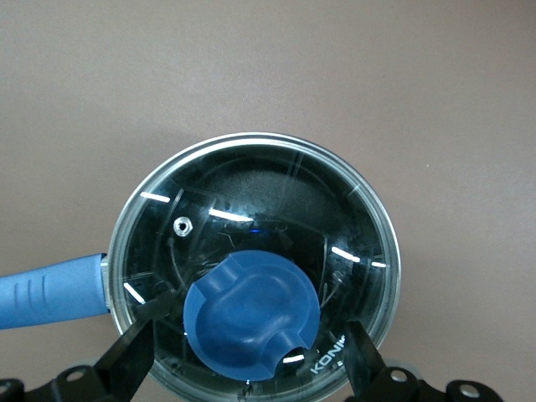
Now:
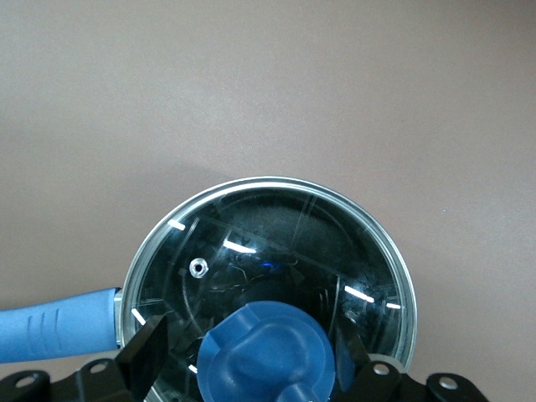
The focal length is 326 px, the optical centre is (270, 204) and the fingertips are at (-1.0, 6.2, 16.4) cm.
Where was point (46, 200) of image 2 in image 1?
[25, 174]
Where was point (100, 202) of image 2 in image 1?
[81, 173]
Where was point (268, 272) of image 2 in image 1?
[256, 237]
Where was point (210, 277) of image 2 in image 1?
[198, 246]
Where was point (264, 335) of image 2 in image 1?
[249, 285]
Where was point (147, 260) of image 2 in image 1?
[131, 223]
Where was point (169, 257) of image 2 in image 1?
[156, 225]
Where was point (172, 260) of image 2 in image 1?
[160, 230]
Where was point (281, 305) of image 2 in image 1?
[265, 253]
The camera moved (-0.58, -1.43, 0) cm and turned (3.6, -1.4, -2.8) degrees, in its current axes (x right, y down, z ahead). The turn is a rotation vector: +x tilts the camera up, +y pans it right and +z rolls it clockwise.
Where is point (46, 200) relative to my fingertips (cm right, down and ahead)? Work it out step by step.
In image 1: (25, 174)
Lens distortion: small
Without the rotation = (25, 174) rotated by (-3.6, 1.4, 2.8) degrees = (40, 183)
Disparity in y = 183 - 200 = -17 px
Pixels from centre = 183 - 204 = -21 px
Depth = (focal length × move down - pixels from centre × move ahead) / disparity = (326 × (-1.43) - (-21) × 0) / (-17) = (-466.18 - 0) / (-17) = -466.18 / (-17) = 27.4 cm
Right of the camera ≈ -19.1 cm
Down from the camera ≈ -0.3 cm
Offset = (right, down, depth) - fingertips = (-19.1, -0.3, 27.4) - (-1.0, 6.2, 16.4) = (-18.1, -6.5, 11.0) cm
Is that point where the fingertips would close? no
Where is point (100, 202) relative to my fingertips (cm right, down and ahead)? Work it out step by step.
In image 1: (81, 173)
Lens distortion: small
Without the rotation = (81, 173) rotated by (-3.6, 1.4, 2.8) degrees = (94, 185)
Disparity in y = 185 - 202 = -17 px
Pixels from centre = 185 - 204 = -19 px
Depth = (focal length × move down - pixels from centre × move ahead) / disparity = (326 × (-1.43) - (-19) × 0) / (-17) = (-466.18 - 0) / (-17) = -466.18 / (-17) = 27.4 cm
Right of the camera = (x - centre x) × depth / focal length = (100 - 270) × 27.4 / 326 = -14.3 cm
Down from the camera = (y - centre y) × depth / focal length = (202 - 204) × 27.4 / 326 = -0.2 cm
Offset = (right, down, depth) - fingertips = (-14.3, -0.2, 27.4) - (-1.0, 6.2, 16.4) = (-13.3, -6.4, 11.0) cm
Is that point where the fingertips would close? no
